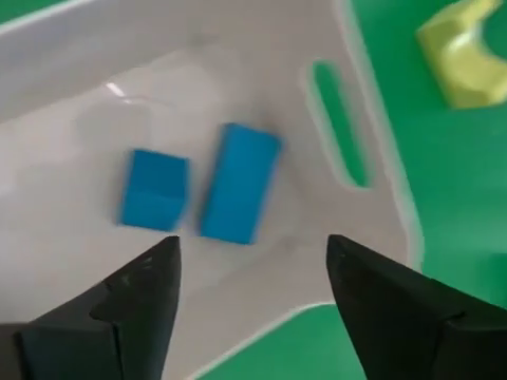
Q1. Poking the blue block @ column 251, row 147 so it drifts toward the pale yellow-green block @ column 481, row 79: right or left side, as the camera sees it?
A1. left

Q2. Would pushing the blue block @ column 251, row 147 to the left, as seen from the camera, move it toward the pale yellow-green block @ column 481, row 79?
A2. no

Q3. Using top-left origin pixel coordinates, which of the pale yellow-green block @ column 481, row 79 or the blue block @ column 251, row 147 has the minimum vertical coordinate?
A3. the pale yellow-green block

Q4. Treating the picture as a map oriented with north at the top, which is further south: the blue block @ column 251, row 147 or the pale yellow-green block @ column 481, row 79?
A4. the blue block

